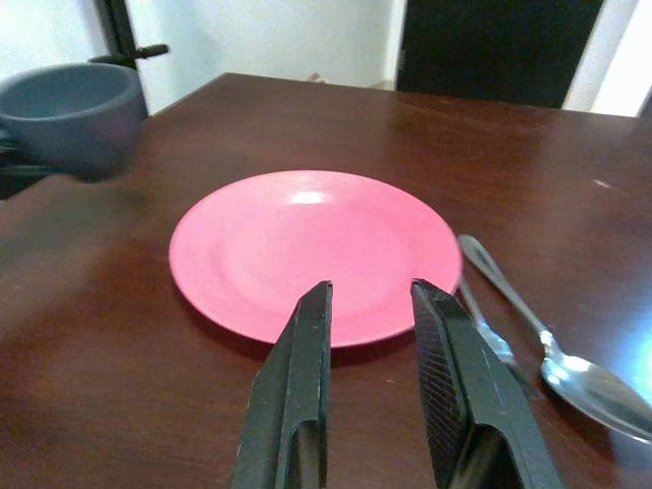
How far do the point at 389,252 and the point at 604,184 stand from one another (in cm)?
30.8

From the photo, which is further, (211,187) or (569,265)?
(211,187)

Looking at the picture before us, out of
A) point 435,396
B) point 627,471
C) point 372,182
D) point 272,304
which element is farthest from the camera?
point 372,182

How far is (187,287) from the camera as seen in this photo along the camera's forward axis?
27.7 cm

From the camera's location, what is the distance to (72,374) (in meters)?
0.24

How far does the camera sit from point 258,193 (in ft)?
1.25

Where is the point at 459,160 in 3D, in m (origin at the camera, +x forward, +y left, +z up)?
(0.513, -0.169, 0.102)

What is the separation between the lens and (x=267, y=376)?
7.3 cm

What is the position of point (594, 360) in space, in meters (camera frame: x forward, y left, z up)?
(0.266, -0.177, -0.079)

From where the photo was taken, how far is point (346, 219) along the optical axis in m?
0.38

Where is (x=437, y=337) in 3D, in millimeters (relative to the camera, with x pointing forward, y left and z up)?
(82, -22, -20)

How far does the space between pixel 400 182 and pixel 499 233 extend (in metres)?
0.12

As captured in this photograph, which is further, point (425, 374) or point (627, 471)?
point (627, 471)

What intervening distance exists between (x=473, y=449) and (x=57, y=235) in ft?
1.27

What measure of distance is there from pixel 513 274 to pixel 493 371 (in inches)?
11.33

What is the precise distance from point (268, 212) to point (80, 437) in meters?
0.22

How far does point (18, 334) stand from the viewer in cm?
26.2

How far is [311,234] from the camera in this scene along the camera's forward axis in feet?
1.17

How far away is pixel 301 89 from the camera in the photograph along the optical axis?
712 mm

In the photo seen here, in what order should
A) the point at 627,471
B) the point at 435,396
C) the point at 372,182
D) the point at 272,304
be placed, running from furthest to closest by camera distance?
the point at 372,182 → the point at 272,304 → the point at 627,471 → the point at 435,396

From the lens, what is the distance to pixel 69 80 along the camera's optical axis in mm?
289

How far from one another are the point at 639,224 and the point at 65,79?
51.5 centimetres

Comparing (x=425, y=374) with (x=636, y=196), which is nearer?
(x=425, y=374)
